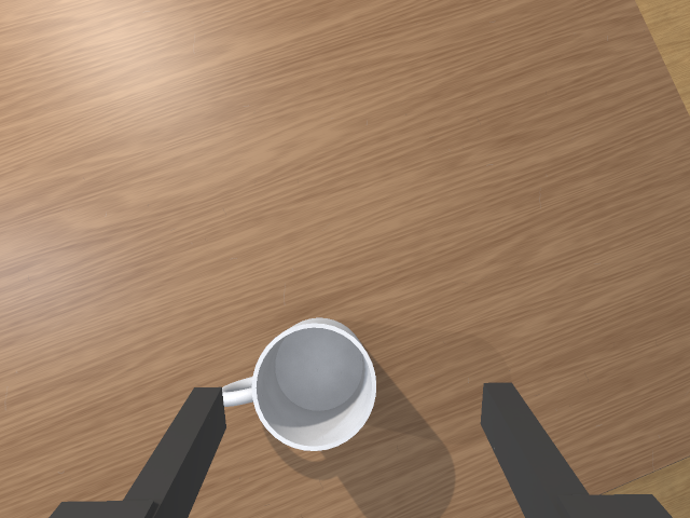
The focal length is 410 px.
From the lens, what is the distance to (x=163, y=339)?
1.200 feet

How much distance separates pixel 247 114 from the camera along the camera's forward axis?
15.32 inches

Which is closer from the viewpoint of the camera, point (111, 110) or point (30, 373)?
point (30, 373)

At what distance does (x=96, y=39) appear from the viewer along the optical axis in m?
0.393

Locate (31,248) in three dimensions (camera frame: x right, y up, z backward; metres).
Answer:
(-0.284, 0.009, -0.371)

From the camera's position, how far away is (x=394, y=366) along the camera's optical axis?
369 mm

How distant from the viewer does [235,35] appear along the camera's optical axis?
0.397 meters

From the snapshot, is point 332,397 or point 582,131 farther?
point 582,131

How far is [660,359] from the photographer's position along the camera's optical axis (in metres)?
0.376

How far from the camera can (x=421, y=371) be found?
0.369m

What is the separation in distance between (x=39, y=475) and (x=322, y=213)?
0.334 metres

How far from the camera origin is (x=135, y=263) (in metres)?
0.372

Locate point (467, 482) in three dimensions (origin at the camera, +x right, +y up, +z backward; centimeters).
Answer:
(10.8, -19.7, -36.0)

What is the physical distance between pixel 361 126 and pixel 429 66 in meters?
0.091

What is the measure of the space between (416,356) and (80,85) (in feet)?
1.329

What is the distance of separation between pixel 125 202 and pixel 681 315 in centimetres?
52.7
